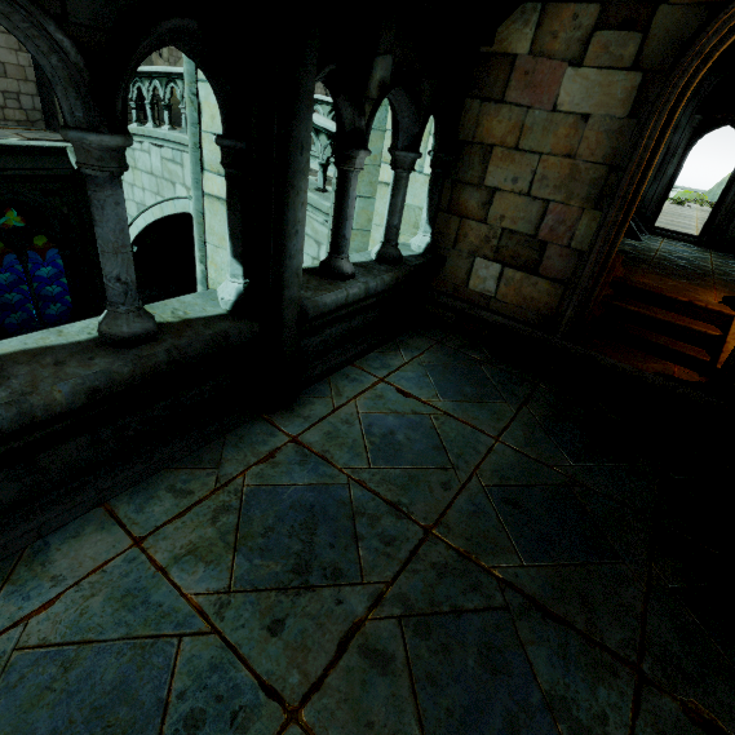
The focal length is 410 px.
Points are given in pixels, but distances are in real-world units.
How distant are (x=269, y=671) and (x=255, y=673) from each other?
0.07 metres

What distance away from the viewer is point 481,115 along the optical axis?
4.99 meters

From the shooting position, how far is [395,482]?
132 inches

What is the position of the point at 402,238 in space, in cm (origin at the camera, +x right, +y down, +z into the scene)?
(53, -197, 623)

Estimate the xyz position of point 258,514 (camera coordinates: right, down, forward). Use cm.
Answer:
(-76, 102, 292)

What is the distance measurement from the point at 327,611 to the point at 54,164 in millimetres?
12882

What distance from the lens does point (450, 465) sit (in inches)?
142

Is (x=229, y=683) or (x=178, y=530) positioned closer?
(x=229, y=683)

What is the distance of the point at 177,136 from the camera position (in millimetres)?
8604

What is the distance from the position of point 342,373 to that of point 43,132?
42.3ft

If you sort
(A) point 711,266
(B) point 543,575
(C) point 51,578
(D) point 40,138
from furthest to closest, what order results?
(D) point 40,138
(A) point 711,266
(B) point 543,575
(C) point 51,578

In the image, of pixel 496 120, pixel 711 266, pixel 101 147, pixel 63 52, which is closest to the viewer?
pixel 63 52

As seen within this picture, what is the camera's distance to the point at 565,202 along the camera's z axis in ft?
15.8

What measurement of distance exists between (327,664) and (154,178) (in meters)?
11.0

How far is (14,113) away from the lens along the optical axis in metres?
11.3

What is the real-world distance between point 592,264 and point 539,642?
4.00 m

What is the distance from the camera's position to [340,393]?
428 cm

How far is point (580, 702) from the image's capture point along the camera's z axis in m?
2.25

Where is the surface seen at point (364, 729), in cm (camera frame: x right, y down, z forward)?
(-1, 171, 202)

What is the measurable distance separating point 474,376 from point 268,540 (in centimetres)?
311

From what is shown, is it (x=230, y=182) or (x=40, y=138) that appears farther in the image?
(x=40, y=138)

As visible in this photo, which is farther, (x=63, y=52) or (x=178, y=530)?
(x=178, y=530)

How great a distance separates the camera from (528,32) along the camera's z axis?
14.5ft
